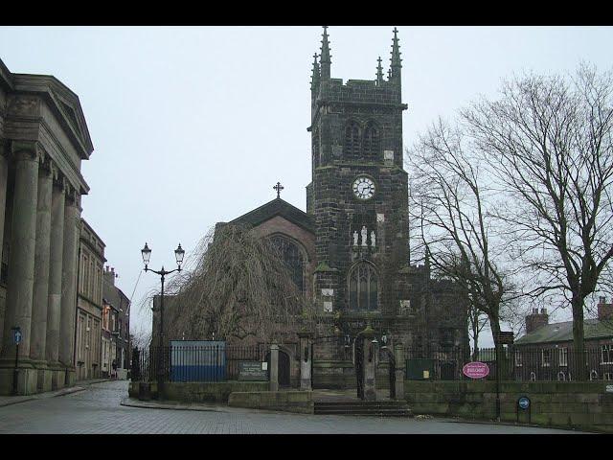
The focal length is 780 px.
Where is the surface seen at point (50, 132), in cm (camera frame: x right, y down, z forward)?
(-1020, -387, 3109)

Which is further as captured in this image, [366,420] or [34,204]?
[34,204]

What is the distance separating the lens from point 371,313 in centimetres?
5059

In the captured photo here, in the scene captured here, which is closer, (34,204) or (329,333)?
(34,204)

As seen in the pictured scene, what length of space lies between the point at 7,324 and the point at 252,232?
11.8 metres

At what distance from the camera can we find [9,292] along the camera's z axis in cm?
2839

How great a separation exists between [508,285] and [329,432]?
77.4 ft

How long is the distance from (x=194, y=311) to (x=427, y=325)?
15491 mm

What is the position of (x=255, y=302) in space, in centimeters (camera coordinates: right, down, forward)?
(-214, 302, 3259)

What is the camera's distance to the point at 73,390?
106 ft

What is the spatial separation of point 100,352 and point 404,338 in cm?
2471

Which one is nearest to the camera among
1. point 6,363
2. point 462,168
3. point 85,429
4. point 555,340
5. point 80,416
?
point 85,429

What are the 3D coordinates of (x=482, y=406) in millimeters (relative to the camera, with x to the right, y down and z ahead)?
(5920, 5952, 26312)

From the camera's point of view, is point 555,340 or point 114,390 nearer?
point 114,390

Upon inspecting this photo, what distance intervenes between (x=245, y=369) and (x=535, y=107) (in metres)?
15.3

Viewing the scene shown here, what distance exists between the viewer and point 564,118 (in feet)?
100

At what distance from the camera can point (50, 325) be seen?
3344cm

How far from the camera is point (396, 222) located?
4772 cm

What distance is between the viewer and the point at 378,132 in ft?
177

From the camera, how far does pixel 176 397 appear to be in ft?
86.3

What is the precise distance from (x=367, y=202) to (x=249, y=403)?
2921 centimetres

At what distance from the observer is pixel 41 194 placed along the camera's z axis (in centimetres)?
3117

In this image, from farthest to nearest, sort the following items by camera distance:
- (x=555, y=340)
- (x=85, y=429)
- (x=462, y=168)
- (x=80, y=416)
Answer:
(x=555, y=340)
(x=462, y=168)
(x=80, y=416)
(x=85, y=429)
